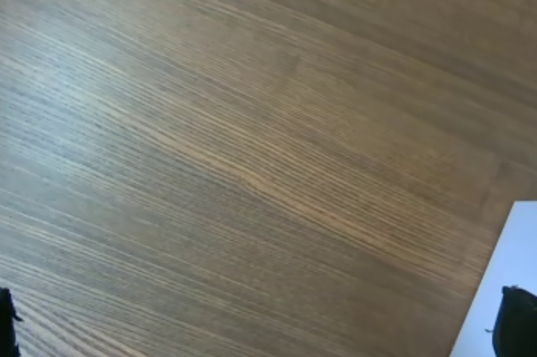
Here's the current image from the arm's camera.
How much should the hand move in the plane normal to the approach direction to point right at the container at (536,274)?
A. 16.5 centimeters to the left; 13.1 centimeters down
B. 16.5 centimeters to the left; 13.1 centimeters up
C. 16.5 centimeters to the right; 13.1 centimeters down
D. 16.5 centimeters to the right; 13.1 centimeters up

C

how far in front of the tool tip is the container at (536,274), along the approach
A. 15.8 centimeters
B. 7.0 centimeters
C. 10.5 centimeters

A

